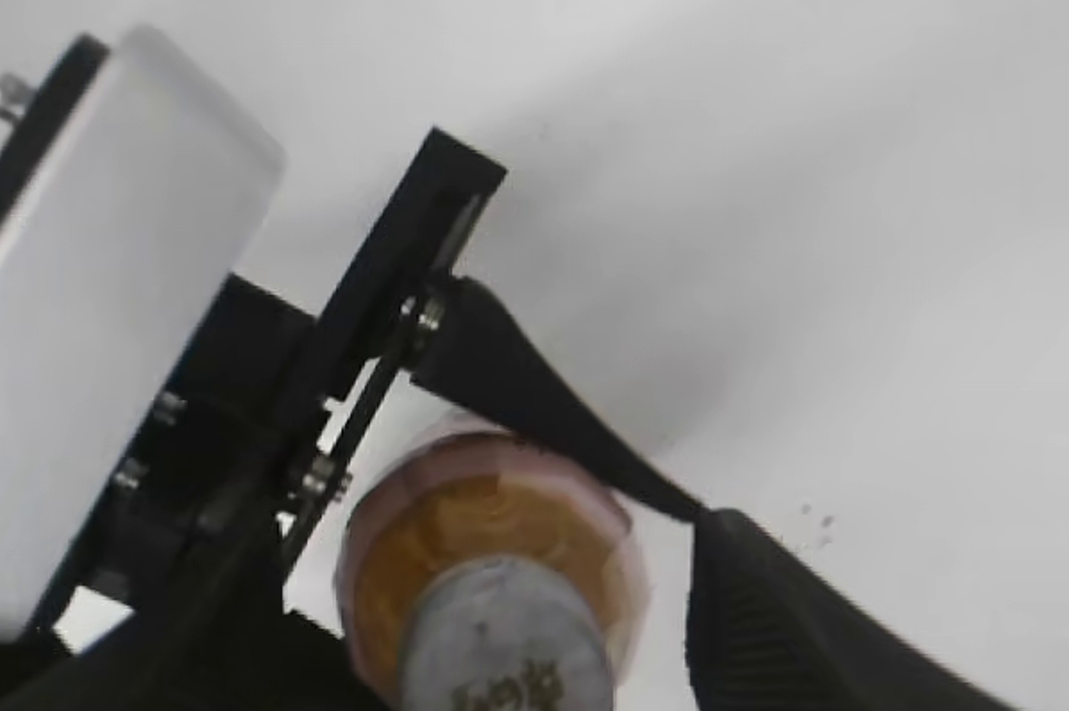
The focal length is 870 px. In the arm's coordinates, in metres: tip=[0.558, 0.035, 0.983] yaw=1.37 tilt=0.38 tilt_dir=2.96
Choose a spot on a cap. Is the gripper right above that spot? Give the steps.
Cap: at (510, 699)
Where the gripper would land: (492, 580)
Gap right in the image ≈ 0.003 m
Gap up in the image ≈ -0.014 m
Image right, in the arm's axes = (cos(yaw), sin(yaw)) = (cos(1.37), sin(1.37)) = (0.199, 0.980)
Image up, in the arm's axes = (-sin(yaw), cos(yaw)) = (-0.980, 0.199)
Move = gap right × image right + gap up × image up = 0.003 × (0.199, 0.980) + (-0.014) × (-0.980, 0.199) = (0.014, 0.000) m
Target = tip + move = (0.558, 0.035) + (0.014, 0.000) = (0.572, 0.035) m
Length of the move = √(0.014² + 0.000²) = 0.014 m
Lined up (within 0.02 m)? 0.014 < 0.02, so yes
